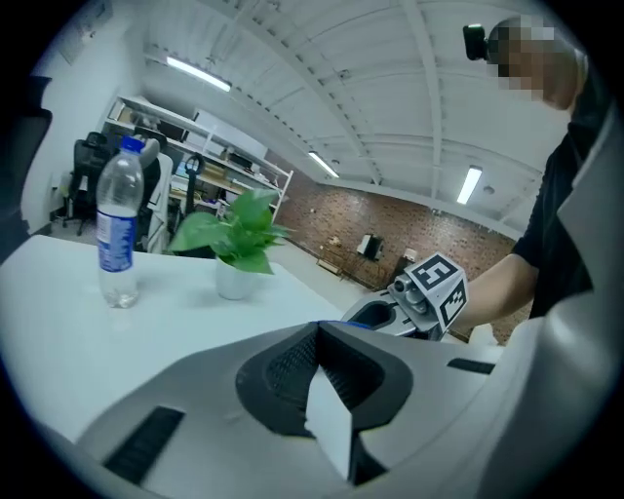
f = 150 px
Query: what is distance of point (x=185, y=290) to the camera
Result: 0.23 metres.
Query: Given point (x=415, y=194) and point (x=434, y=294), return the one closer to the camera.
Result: Point (x=434, y=294).
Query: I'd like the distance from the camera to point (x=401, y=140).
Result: 2.04 metres.
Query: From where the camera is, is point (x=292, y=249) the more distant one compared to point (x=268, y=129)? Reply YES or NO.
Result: YES.
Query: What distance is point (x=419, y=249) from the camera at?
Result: 3.12 metres.
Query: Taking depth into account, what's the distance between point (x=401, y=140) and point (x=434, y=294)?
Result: 3.02 metres.
